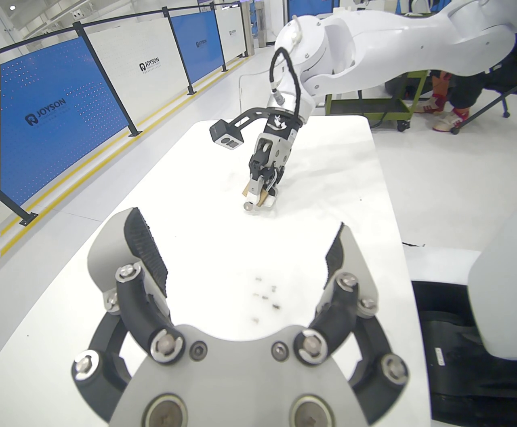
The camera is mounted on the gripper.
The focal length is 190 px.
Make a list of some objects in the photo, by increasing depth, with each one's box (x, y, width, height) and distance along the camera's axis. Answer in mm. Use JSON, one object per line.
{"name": "green metal cart", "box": [325, 70, 103, 62], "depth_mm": 1556}
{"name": "red and white shoe", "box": [414, 94, 32, 20], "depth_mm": 1615}
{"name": "white barrier panel", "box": [89, 18, 99, 105], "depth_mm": 2161}
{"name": "blue barrier panel", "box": [171, 11, 52, 72], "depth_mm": 2822}
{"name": "white barrier panel", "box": [216, 6, 30, 56], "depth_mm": 3392}

